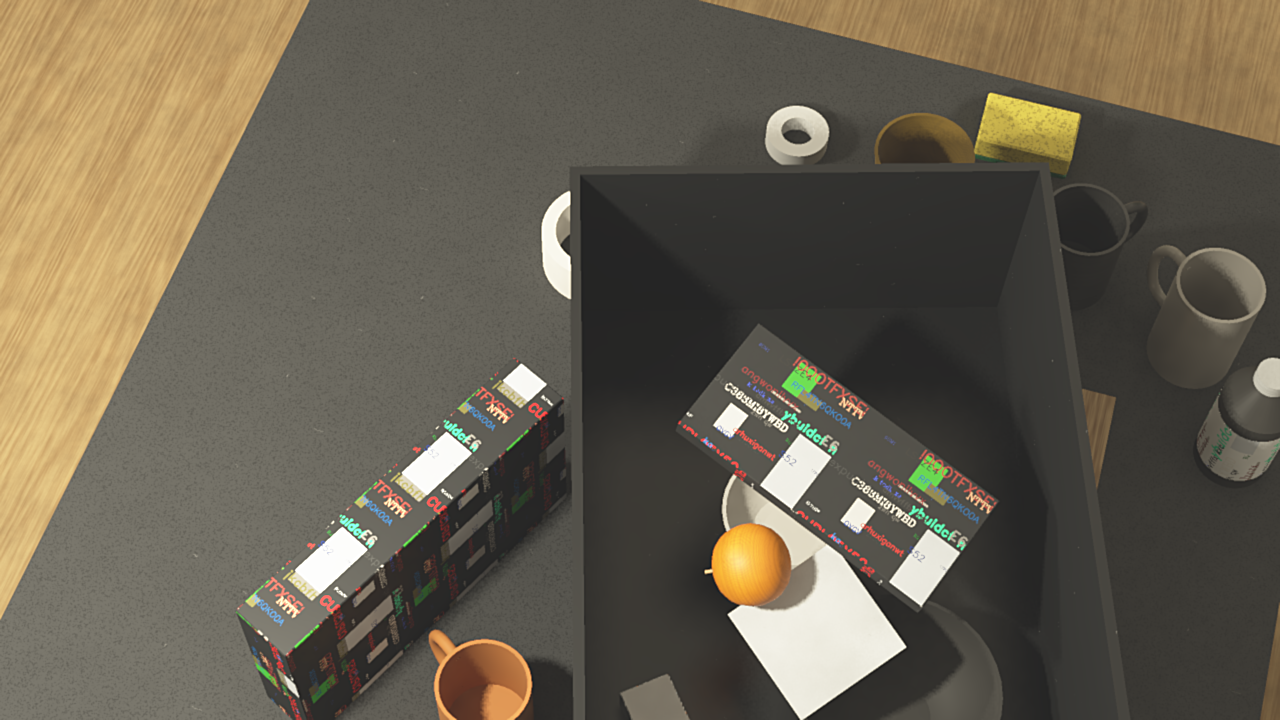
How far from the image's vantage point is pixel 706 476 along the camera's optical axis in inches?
72.64

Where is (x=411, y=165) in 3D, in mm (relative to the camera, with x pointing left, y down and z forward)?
(219, -186, 2010)

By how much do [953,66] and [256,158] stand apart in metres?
0.69

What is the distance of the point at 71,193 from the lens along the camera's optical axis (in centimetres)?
296.3

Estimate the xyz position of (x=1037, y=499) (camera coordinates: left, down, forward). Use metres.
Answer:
(-0.336, 0.118, 1.774)

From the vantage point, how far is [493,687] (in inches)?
68.60

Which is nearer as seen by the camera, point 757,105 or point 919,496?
point 919,496

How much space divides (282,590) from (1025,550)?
0.64 metres

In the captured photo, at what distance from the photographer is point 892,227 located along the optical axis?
1819 mm

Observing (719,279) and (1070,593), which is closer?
(1070,593)

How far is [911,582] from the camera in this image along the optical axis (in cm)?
165.2

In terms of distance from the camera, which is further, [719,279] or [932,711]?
[719,279]

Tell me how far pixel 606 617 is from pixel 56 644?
1.513 ft

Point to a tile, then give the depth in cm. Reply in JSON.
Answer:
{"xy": [818, 632], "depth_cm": 167.2}

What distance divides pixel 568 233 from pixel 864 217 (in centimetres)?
30.9

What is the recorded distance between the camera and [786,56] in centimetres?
208.4

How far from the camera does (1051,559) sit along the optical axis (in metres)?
1.72

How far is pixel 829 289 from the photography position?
6.251ft
